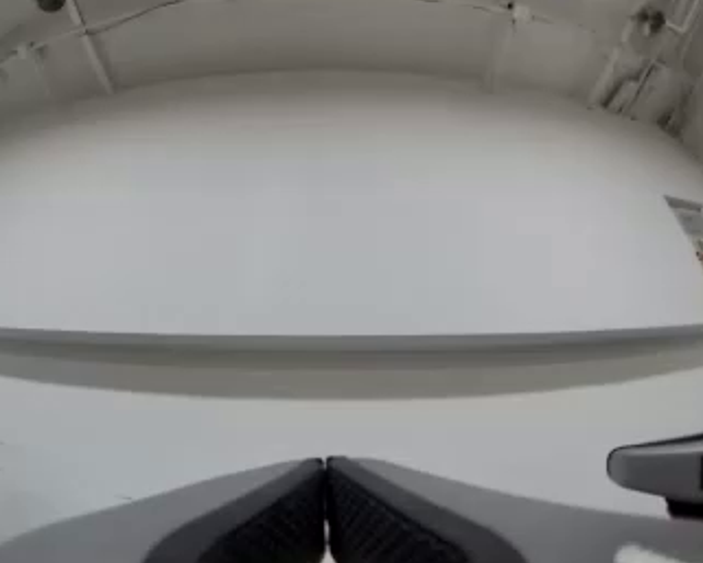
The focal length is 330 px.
<question>how far away is the spot at pixel (292,33) from the camera in this shot
Use centimeters.</question>
<answer>around 158 centimeters</answer>
<question>How much further away from here is the spot at pixel (47,99) than the spot at pixel (33,340)? Use centimeters.</question>
<answer>around 70 centimeters</answer>
<question>Do you think the spot at pixel (51,325) or the spot at pixel (40,176) is closer to the camera?</question>
<answer>the spot at pixel (51,325)</answer>
<question>Where along the depth axis is the spot at pixel (66,274), counting from the camera? Use centimeters.</question>
<answer>around 95 centimeters</answer>
<question>How far from the spot at pixel (66,274) is the spot at pixel (301,47)? Use centimeters.</question>
<answer>around 167 centimeters</answer>
<question>Give the depth of the spot at pixel (301,47) relative to the camera. Use centimeters.</question>
<answer>around 165 centimeters</answer>
